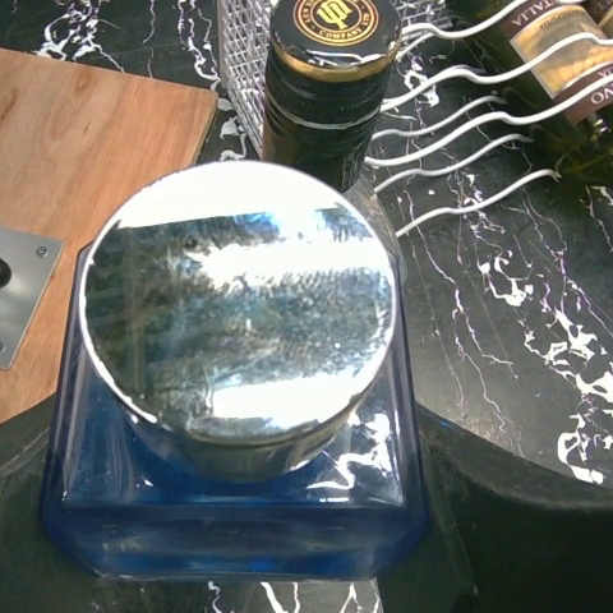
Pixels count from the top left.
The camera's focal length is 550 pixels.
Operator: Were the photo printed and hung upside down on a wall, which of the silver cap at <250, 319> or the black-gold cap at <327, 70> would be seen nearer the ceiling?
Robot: the silver cap
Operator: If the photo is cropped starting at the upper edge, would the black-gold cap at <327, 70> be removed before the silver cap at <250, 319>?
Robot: yes
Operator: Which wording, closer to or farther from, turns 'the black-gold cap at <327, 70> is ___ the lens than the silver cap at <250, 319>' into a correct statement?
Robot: farther from
